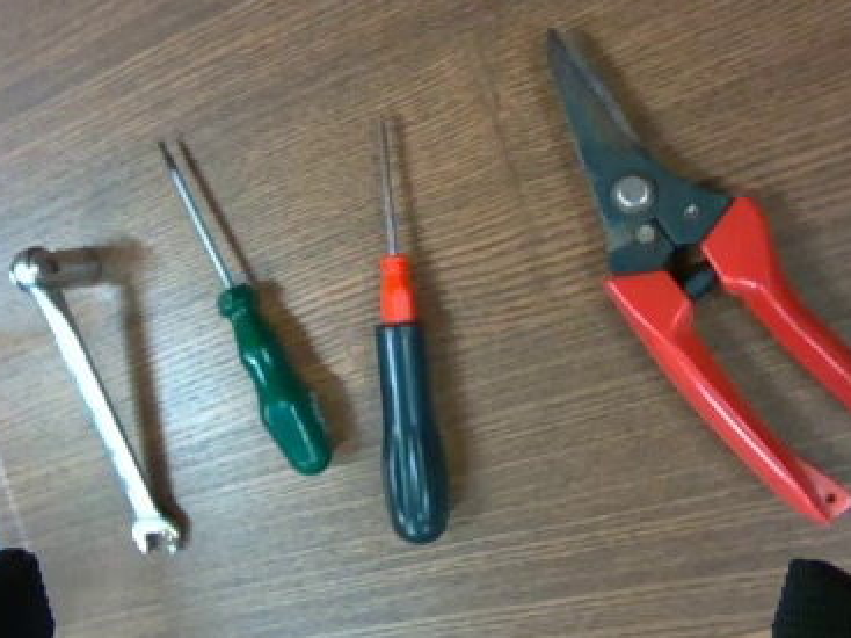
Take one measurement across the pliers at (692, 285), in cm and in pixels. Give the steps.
Actual size ≈ 5.0 cm
Endpoints: (635, 333), (766, 225)
Size in the image = √((766 − 635)² + (333 − 225)²) = 170 px
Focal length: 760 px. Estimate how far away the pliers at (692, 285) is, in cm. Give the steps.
Distance from the camera = focal length × actual size / size in the image = 760 × 5.0 / 170 = 22.4 cm
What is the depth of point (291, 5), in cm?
27.7
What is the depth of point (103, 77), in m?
0.30
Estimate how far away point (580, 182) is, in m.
0.25
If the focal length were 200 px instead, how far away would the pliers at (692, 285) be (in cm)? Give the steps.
Distance from the camera = focal length × actual size / size in the image = 200 × 5.0 / 170 = 5.9 cm
